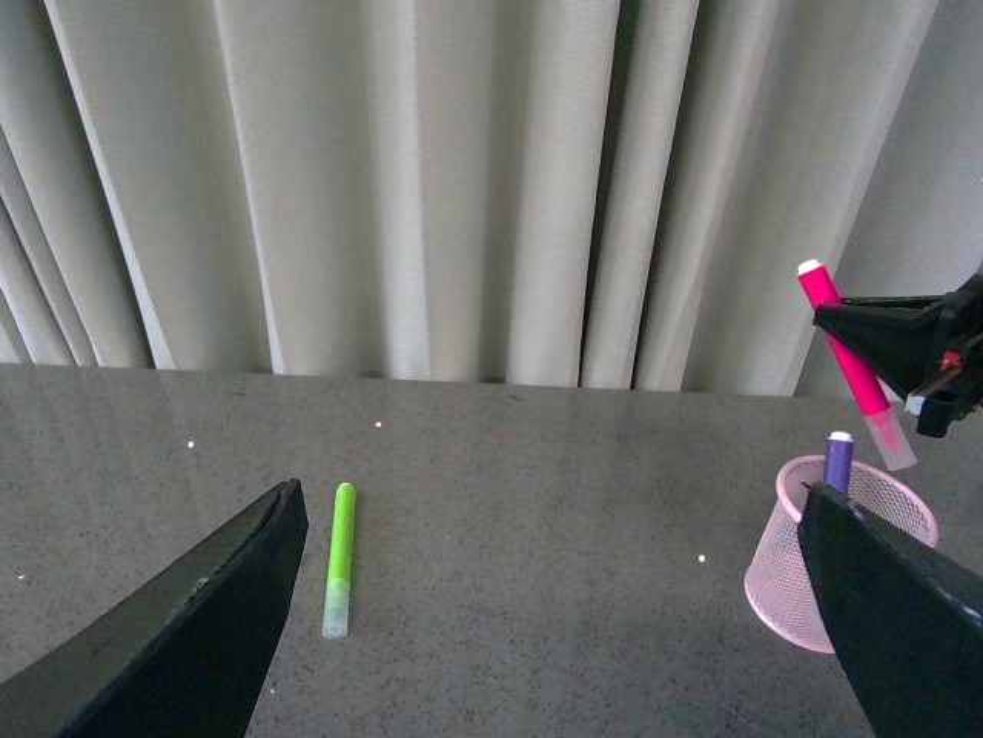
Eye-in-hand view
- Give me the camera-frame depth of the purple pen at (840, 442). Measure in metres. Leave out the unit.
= 0.392
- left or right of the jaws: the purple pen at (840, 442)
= right
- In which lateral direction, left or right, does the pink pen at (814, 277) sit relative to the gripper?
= right
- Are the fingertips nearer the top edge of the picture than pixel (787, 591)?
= yes
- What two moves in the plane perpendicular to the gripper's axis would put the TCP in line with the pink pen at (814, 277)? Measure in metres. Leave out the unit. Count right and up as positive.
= 0.160, -0.044
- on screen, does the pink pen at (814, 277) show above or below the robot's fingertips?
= above
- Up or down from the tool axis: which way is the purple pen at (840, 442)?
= down
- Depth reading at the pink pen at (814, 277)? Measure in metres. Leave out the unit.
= 0.316
